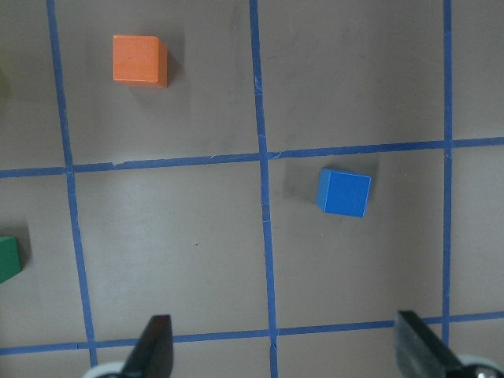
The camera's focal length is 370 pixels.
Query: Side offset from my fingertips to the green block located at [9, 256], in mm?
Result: 315mm left
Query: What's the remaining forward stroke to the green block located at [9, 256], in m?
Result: 0.286m
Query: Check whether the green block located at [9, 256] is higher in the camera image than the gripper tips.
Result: yes
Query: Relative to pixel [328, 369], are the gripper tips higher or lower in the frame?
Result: higher
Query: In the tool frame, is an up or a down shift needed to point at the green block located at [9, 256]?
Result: down
